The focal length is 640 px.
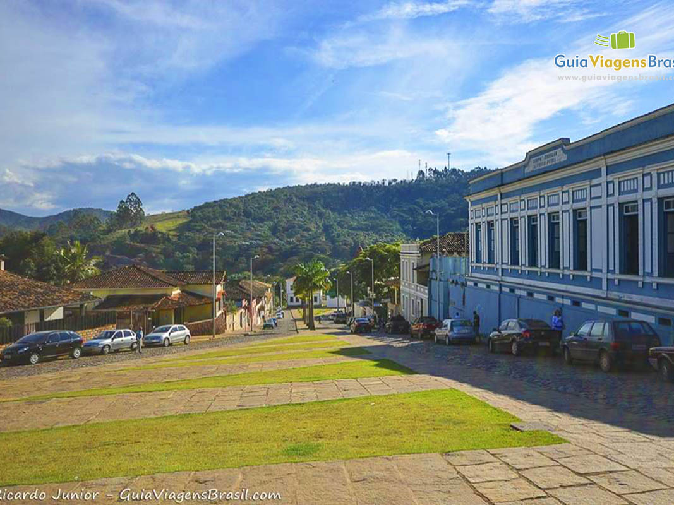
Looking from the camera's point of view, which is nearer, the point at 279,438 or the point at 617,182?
the point at 279,438

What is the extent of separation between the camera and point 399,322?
50386mm

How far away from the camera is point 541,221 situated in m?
29.8

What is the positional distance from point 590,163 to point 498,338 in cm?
767

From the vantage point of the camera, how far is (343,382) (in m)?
16.8

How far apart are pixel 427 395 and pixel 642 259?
11140mm

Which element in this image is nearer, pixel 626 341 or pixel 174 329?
pixel 626 341

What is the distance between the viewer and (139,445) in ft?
33.5

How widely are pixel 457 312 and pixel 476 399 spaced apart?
32784mm

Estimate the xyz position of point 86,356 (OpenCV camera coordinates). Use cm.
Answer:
(-1395, 582, 3579)

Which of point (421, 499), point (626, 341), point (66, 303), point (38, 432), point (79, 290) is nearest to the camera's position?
point (421, 499)

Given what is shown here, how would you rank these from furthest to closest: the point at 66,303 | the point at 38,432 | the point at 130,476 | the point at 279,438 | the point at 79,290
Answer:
the point at 79,290, the point at 66,303, the point at 38,432, the point at 279,438, the point at 130,476

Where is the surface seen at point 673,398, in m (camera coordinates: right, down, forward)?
(6.87, 2.97, 12.91)

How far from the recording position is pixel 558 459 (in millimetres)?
8222

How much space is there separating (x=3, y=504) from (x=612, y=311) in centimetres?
2051

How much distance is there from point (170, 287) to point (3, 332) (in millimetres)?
21537

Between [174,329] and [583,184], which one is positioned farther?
[174,329]

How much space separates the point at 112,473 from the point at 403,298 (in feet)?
196

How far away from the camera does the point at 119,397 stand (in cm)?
1648

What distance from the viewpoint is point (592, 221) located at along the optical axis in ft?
80.2

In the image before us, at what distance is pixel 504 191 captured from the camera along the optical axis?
1359 inches

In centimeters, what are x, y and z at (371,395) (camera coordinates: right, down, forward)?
(76, 320, 1428)

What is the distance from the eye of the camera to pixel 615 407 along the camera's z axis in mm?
12177
